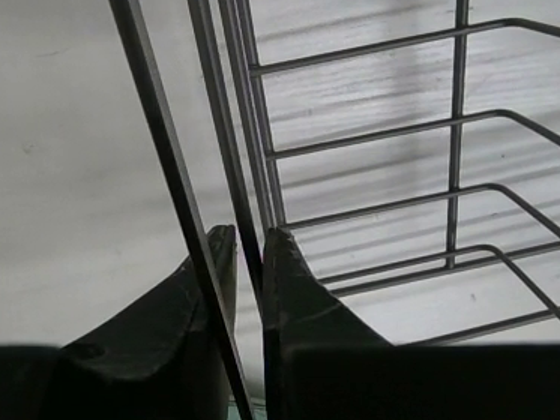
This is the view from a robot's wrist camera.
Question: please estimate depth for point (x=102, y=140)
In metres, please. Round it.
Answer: about 0.20 metres

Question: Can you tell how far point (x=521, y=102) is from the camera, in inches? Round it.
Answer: about 9 inches

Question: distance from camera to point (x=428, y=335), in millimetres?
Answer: about 300 millimetres

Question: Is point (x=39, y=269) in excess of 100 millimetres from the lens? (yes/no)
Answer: yes

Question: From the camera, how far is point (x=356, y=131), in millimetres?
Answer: about 215 millimetres

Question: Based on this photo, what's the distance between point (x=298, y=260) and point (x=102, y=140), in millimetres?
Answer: about 108 millimetres

